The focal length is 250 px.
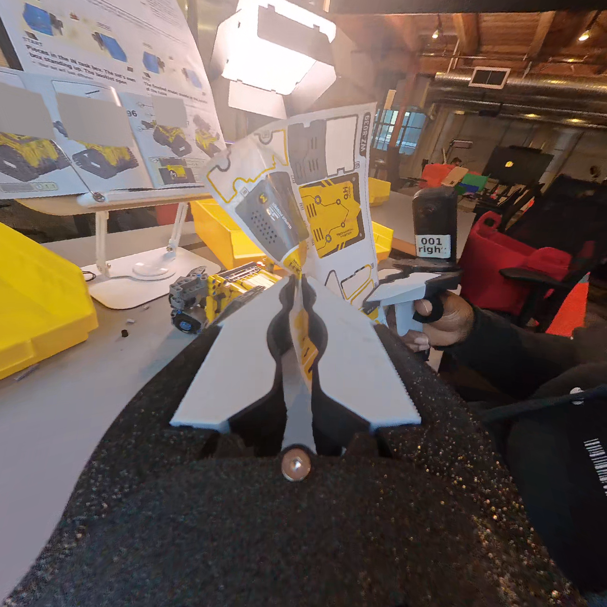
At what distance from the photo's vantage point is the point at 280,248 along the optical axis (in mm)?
141

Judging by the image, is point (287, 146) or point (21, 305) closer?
point (287, 146)

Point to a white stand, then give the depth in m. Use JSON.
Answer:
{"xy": [131, 279], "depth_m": 0.466}

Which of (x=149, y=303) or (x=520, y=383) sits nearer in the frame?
(x=520, y=383)

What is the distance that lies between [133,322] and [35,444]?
17.8 cm

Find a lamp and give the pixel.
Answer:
(279, 56)

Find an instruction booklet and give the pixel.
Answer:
(98, 131)

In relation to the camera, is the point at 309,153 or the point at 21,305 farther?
the point at 21,305

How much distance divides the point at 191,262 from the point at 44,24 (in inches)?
14.03

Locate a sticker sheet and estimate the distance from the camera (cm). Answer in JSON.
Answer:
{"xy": [331, 200], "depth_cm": 16.7}

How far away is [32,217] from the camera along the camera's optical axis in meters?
2.02

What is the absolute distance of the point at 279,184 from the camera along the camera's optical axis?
13.6cm

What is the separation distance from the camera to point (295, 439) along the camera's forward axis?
0.28m

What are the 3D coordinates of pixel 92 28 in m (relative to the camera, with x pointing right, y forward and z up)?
(-0.274, 0.330, 0.356)

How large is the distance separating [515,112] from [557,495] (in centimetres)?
719.2

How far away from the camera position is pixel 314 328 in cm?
10.7

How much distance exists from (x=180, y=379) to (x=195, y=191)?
448mm

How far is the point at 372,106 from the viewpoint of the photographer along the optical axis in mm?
162

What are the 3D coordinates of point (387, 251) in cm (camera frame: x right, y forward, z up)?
(23.0, 70.0, 14.4)

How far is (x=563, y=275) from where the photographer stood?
98.2 cm

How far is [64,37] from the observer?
306 millimetres
